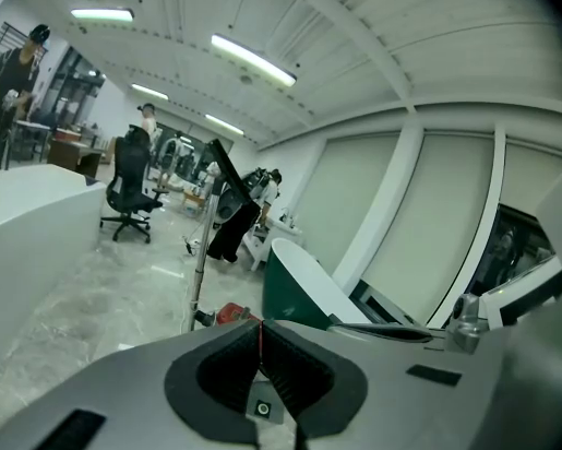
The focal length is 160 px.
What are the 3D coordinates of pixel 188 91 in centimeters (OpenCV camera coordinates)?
(-237.2, -372.1, 341.5)

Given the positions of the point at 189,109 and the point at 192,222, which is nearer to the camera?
the point at 192,222

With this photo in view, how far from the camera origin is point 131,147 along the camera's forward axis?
1.084m

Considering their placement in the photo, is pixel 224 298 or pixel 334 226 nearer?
pixel 224 298

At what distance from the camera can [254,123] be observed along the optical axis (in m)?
4.454

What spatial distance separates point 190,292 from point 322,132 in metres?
3.393

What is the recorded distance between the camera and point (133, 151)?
110.1 cm

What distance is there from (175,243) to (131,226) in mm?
618

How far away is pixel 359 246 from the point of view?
5.377 ft

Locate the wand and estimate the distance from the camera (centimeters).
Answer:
[199,279], 63.3 centimeters

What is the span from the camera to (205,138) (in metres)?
4.545

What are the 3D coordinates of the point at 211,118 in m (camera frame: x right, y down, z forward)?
(-1.948, -3.173, 4.158)

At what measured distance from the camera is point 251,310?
1432mm

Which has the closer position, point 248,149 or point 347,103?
point 347,103

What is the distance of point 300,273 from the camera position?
1765 millimetres

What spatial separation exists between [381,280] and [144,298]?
6.821 ft

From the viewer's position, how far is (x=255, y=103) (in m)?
3.349

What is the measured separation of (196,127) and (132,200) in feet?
14.443
